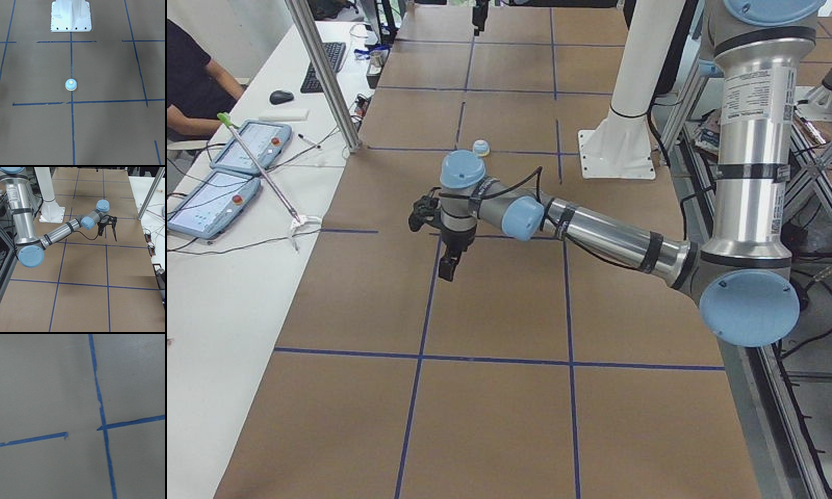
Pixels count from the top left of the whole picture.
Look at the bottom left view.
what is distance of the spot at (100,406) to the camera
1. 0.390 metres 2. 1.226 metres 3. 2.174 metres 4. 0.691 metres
1. 0.390 metres
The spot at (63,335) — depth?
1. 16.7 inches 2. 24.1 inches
1. 16.7 inches
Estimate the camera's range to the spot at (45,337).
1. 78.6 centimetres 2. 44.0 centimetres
2. 44.0 centimetres
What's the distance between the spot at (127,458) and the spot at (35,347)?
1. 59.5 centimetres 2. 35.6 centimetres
2. 35.6 centimetres
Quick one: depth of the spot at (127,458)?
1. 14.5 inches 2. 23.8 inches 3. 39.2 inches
1. 14.5 inches
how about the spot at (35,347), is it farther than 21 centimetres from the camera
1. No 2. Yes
2. Yes
